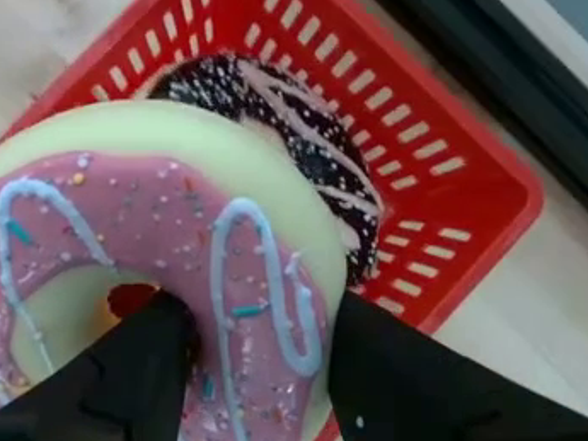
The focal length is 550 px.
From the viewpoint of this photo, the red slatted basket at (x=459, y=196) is 16.8 cm away.
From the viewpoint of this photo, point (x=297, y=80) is 16.7 cm away.
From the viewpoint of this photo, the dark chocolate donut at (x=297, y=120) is 16.3 cm away.
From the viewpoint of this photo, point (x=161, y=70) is 15.4 cm away.
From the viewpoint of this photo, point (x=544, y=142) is 21.2 cm away.
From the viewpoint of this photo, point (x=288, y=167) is 9.6 cm away.
